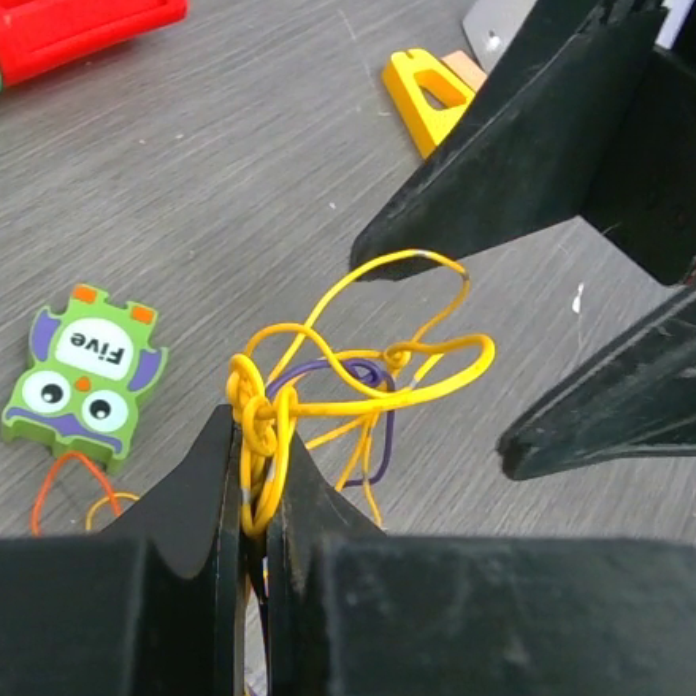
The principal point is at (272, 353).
> How would the fingertips need to move, in cm along the camera axes x right, y down, z forward, to reach the green toy? Give x, y, z.
-6.9, -0.7, 11.8
